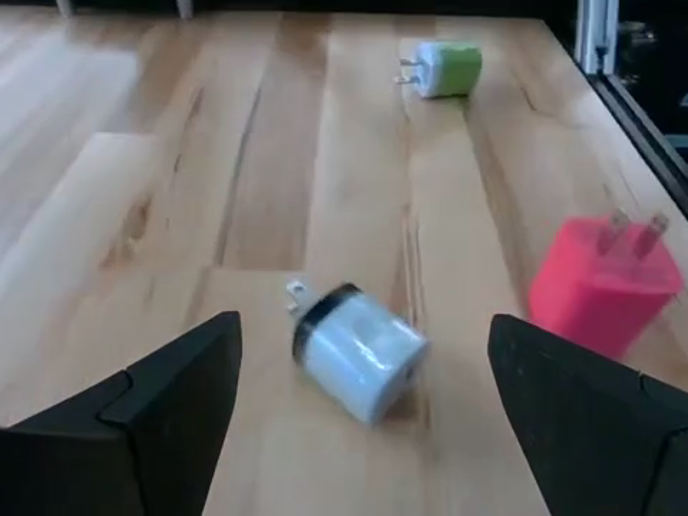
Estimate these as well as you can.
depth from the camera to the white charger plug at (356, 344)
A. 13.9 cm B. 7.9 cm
A
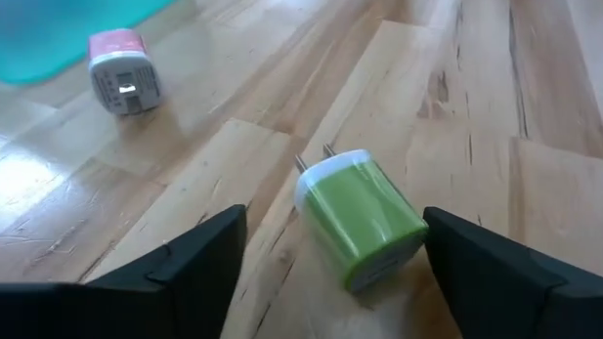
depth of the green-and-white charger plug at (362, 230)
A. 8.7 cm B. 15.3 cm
A
